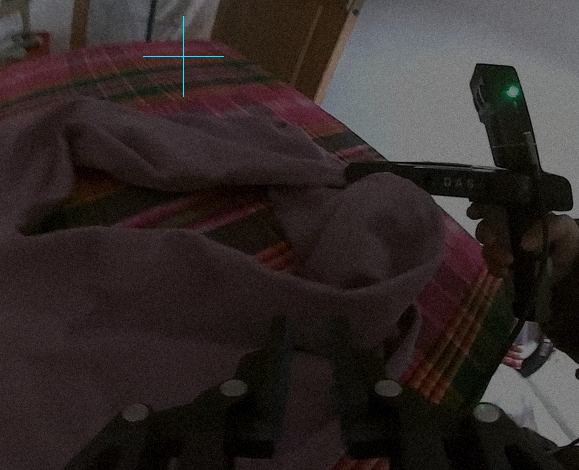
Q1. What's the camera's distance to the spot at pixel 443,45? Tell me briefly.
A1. Looks like 909 mm.

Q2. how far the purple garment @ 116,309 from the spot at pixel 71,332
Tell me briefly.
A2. Approximately 32 mm.

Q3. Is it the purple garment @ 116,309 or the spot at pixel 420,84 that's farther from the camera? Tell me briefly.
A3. The spot at pixel 420,84 is the more distant one.

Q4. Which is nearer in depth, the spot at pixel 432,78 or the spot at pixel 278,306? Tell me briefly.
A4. The spot at pixel 278,306 is in front.

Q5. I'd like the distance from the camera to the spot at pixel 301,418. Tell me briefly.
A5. Looks like 147 mm.

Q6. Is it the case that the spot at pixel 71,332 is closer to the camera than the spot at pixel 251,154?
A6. Yes

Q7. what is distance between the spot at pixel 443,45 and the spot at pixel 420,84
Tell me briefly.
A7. That's roughly 179 mm.

